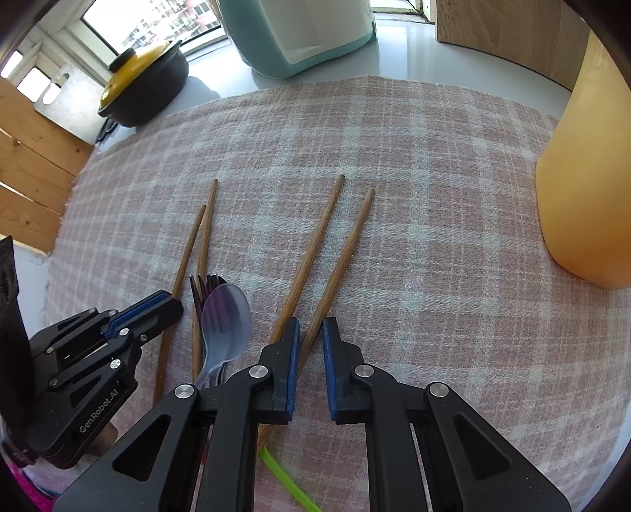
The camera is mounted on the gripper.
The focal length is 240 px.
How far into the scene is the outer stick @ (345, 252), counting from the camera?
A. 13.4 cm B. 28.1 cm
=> A
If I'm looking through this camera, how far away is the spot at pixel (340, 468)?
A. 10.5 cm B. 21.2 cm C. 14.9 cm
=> A
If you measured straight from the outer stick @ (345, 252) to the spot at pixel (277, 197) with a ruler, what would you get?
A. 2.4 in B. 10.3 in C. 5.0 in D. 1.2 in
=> A
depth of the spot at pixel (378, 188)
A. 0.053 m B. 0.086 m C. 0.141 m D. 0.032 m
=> C
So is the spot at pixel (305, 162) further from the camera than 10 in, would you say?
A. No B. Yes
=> A
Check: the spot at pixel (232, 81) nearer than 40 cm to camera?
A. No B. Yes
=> B
